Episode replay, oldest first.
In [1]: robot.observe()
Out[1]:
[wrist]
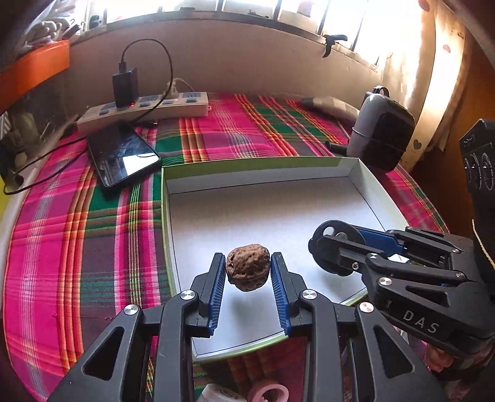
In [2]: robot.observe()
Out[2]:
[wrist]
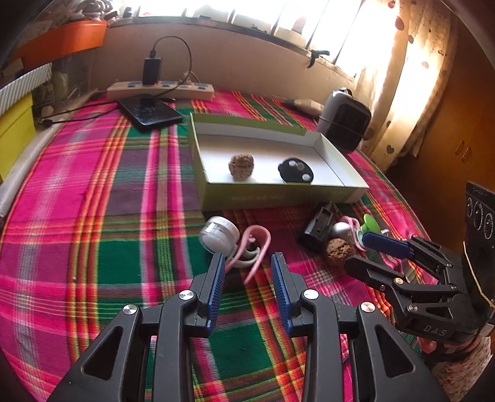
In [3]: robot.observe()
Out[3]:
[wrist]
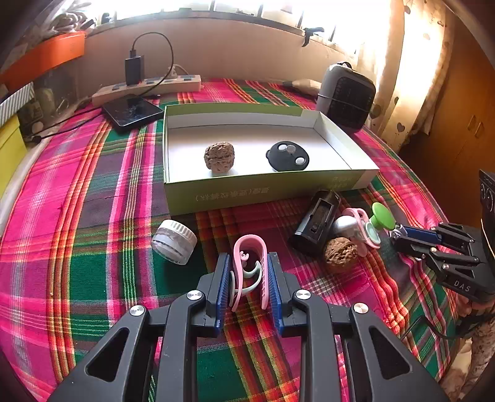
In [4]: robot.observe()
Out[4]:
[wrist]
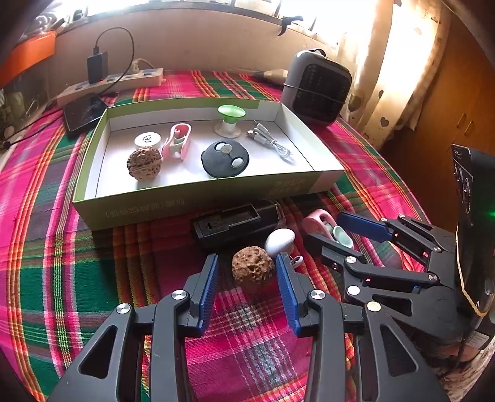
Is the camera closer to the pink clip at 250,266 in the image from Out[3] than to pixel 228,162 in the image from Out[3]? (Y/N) Y
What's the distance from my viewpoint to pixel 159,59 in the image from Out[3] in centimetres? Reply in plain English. Pixel 159,59 in the image from Out[3] appears at a camera distance of 36.0 centimeters.
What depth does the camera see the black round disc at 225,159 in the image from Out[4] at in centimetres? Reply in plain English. Relative to the camera, the black round disc at 225,159 in the image from Out[4] sits at a depth of 16.7 centimeters.
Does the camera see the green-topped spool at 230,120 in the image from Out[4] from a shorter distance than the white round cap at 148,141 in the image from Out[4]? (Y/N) N
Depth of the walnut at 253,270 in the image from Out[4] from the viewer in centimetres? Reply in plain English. The camera sees the walnut at 253,270 in the image from Out[4] at a depth of 10.9 centimeters.
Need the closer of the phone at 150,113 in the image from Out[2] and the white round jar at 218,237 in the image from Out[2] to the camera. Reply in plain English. Comparing the phone at 150,113 in the image from Out[2] with the white round jar at 218,237 in the image from Out[2], the nearer to the camera is the white round jar.
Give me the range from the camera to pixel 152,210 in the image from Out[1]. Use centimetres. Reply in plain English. Along the camera's viewing axis, pixel 152,210 in the image from Out[1] is 16.1 centimeters out.
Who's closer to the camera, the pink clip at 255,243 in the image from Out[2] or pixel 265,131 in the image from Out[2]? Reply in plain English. Comparing how far the pink clip at 255,243 in the image from Out[2] and pixel 265,131 in the image from Out[2] are from the camera, the nearer is the pink clip at 255,243 in the image from Out[2].
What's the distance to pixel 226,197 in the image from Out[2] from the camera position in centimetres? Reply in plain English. In camera coordinates, pixel 226,197 in the image from Out[2] has a depth of 16.5 centimeters.
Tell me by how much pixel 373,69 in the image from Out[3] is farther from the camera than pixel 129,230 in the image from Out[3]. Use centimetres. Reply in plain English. The range offset of pixel 373,69 in the image from Out[3] beyond pixel 129,230 in the image from Out[3] is 23.9 centimeters.
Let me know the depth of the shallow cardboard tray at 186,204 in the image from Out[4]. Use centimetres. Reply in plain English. From the lens, the shallow cardboard tray at 186,204 in the image from Out[4] is about 13.1 centimeters away.
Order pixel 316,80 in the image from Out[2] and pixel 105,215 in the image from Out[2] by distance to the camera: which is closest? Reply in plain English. For pixel 316,80 in the image from Out[2] versus pixel 105,215 in the image from Out[2], closer to the camera is pixel 105,215 in the image from Out[2].
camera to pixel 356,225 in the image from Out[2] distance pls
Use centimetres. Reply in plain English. The distance between the lens and pixel 356,225 in the image from Out[2] is 19.7 centimeters.
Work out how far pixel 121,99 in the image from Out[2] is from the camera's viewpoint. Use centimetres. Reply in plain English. The scene depth at pixel 121,99 in the image from Out[2] is 27.0 centimeters.
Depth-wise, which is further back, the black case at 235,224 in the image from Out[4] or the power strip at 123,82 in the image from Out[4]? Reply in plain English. Of the black case at 235,224 in the image from Out[4] and the power strip at 123,82 in the image from Out[4], the one with the larger depth is the power strip.
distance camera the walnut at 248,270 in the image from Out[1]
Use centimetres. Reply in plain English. The range from the camera to the walnut at 248,270 in the image from Out[1] is 10.8 centimeters.
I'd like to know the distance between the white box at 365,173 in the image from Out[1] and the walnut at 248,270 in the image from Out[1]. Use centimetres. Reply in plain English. The distance of the white box at 365,173 in the image from Out[1] from the walnut at 248,270 in the image from Out[1] is about 20.8 centimeters.
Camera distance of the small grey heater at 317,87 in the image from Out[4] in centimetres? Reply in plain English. The z-distance from the camera to the small grey heater at 317,87 in the image from Out[4] is 25.0 centimeters.
